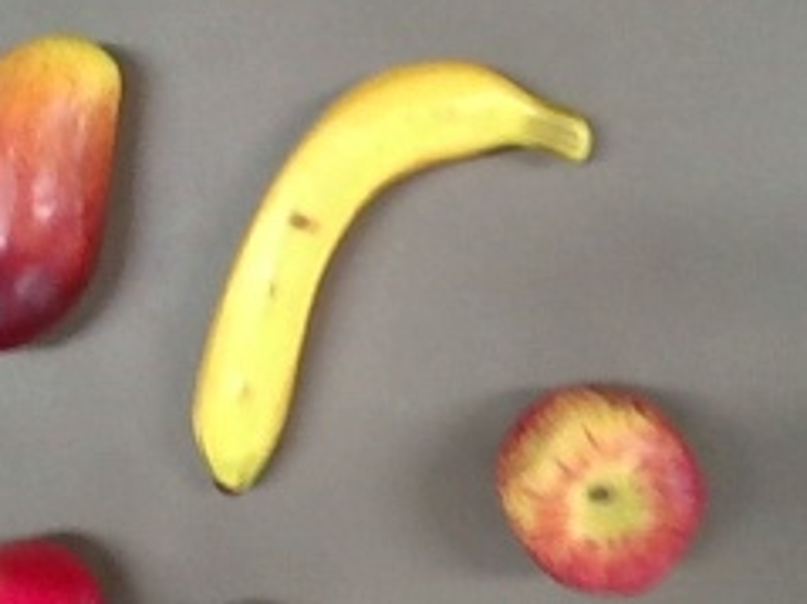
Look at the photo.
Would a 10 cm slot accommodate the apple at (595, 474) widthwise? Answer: yes
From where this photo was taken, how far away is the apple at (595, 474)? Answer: 44.5 cm
